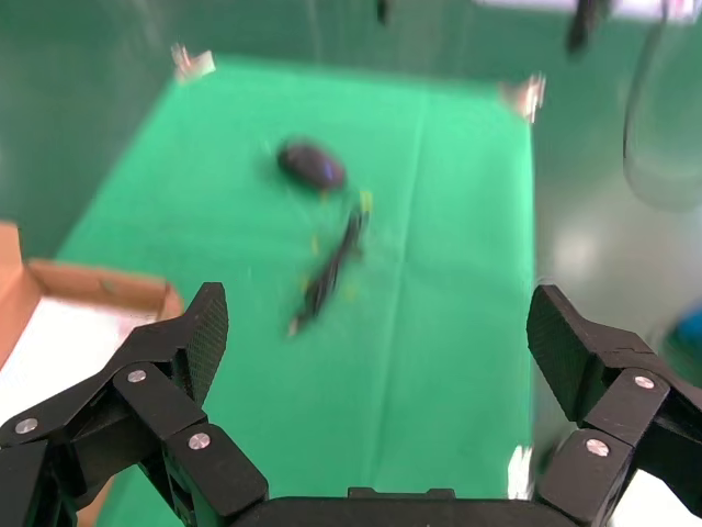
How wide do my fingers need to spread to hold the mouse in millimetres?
53 millimetres.

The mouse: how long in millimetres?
100 millimetres.

